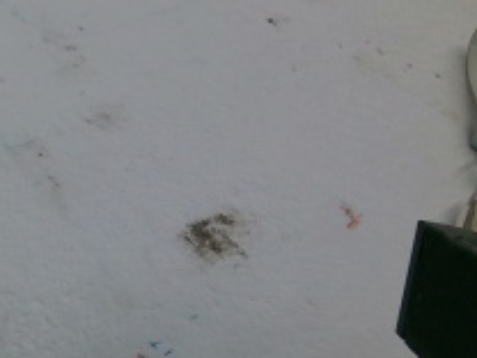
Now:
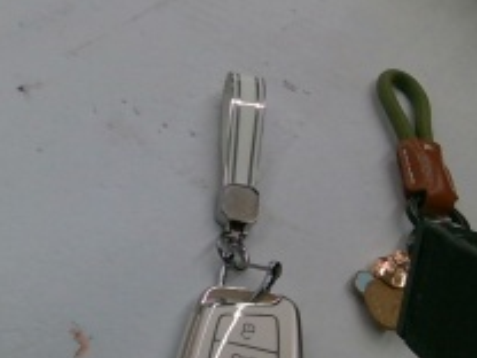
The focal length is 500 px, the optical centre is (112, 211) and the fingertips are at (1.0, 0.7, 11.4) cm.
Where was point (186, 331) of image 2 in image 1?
[463, 218]
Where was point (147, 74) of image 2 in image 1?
[388, 23]
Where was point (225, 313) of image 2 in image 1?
out of view
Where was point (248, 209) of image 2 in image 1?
out of view
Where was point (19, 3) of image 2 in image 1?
out of view
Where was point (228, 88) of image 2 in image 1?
out of view
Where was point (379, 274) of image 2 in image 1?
out of view
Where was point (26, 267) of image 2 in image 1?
[294, 153]
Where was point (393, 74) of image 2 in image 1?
out of view
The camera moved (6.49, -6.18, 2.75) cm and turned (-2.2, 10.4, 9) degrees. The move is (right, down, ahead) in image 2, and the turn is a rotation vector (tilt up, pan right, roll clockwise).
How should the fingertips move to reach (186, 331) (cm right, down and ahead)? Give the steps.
Same point in image 1: (463, 218)
Lens distortion: small
With the camera's turn undone = (463, 218) rotated by (2.2, -10.4, -9) degrees = (338, 156)
Disparity in y = 156 - 331 = -175 px
Pixels from centre = 156 - 211 = -55 px
Depth = (focal length × move down - pixels from centre × move ahead) / disparity = (500 × (-6.18) - (-55) × 2.75) / (-175) = (-3090 - (-151.25)) / (-175) = -2938.75 / (-175) = 16.8 cm
Right of the camera = (x - centre x) × depth / focal length = (186 - 112) × 16.8 / 500 = 2.5 cm
Down from the camera = (y - centre y) × depth / focal length = (331 - 211) × 16.8 / 500 = 4.0 cm
Offset = (right, down, depth) - fingertips = (2.5, 4.0, 16.8) - (1.0, 0.7, 11.4) = (1.5, 3.3, 5.4) cm
Would closing now pinch that exact spot? no
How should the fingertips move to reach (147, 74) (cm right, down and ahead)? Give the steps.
Same point in image 1: (388, 23)
Lens distortion: small
With the camera's turn undone = (388, 23) rotated by (2.2, -10.4, -9) degrees = (252, -17)
Disparity in x = 252 - 147 = 105 px
Pixels from centre = 252 - 112 = 140 px
Depth = (focal length × move right - pixels from centre × move ahead) / disparity = (500 × 6.49 - 140 × 2.75) / 105 = (3245 - 385) / 105 = 2860 / 105 = 27.2 cm
Right of the camera = (x - centre x) × depth / focal length = (147 - 112) × 27.2 / 500 = 1.9 cm
Down from the camera = (y - centre y) × depth / focal length = (74 - 211) × 27.2 / 500 = -7.5 cm
Offset = (right, down, depth) - fingertips = (1.9, -7.5, 27.2) - (1.0, 0.7, 11.4) = (0.9, -8.2, 15.8) cm
Would closing now pinch that exact spot? no
